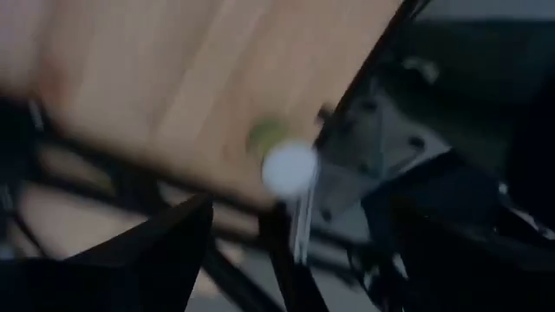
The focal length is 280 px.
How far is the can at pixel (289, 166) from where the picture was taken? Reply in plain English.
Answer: The can at pixel (289, 166) lies at roughly 12.2 inches from the camera.
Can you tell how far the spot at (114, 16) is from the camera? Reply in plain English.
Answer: The spot at (114, 16) lies at roughly 11.4 inches from the camera.
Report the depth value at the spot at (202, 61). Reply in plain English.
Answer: The depth of the spot at (202, 61) is 13.0 inches.
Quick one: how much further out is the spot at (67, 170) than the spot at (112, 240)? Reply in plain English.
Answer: The front-to-back separation from the spot at (112, 240) back to the spot at (67, 170) is 10.3 inches.
